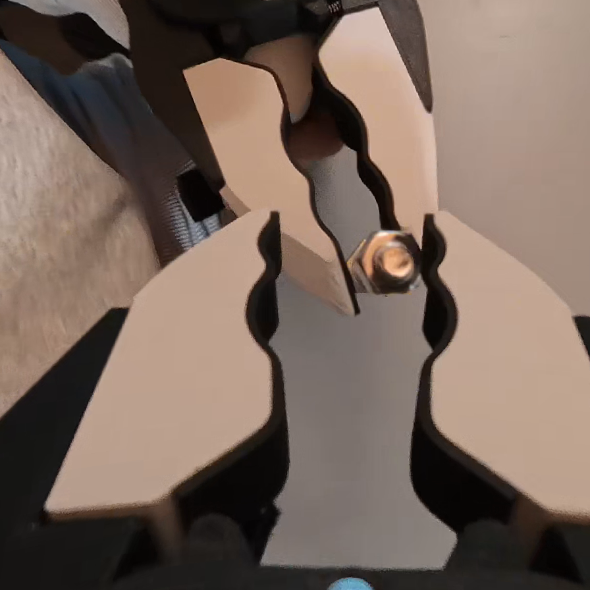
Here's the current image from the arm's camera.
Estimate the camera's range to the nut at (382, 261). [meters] about 0.13 meters
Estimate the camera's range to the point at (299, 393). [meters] about 0.27 meters
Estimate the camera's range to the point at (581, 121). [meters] about 0.27 meters
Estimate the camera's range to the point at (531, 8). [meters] about 0.28 meters
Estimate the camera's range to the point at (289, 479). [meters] about 0.27 meters
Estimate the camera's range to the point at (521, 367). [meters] about 0.08 meters
